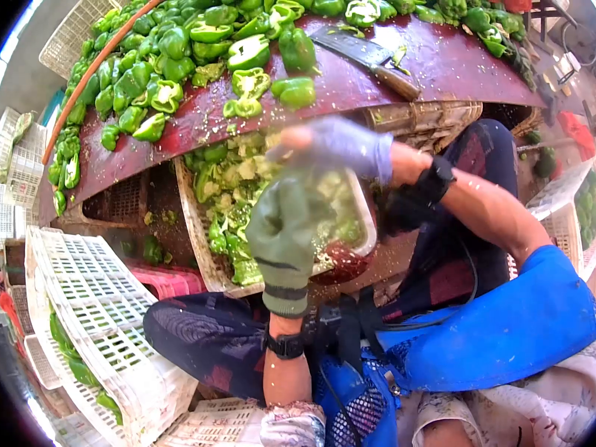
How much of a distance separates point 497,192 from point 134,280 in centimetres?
74.2

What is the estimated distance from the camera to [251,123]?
0.37 meters

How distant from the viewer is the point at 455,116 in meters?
0.36

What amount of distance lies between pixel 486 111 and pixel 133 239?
1626 mm

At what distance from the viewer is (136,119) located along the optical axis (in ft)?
1.30

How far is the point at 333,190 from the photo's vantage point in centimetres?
44.6

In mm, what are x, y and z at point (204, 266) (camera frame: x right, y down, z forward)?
(-197, 91, 447)

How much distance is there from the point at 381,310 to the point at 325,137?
0.27 metres

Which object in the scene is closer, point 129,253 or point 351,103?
point 351,103

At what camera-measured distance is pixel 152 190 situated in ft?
2.64

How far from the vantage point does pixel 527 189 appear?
23.50 inches

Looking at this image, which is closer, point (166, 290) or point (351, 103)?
point (351, 103)

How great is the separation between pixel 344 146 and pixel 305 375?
28.2 cm

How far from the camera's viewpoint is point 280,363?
236 millimetres

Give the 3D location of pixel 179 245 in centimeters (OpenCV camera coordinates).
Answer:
(-44.6, 8.6, 77.9)

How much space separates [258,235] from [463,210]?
236 mm

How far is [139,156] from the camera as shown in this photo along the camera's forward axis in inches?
16.16

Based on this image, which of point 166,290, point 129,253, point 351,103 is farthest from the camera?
point 129,253

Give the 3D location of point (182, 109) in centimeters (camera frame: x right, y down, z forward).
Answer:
(-25.5, -24.0, 40.4)

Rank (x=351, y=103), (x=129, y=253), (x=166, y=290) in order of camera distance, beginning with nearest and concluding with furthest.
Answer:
1. (x=351, y=103)
2. (x=166, y=290)
3. (x=129, y=253)

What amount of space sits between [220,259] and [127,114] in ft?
1.41

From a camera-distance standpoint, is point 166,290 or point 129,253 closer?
point 166,290

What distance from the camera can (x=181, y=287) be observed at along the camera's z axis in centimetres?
56.0
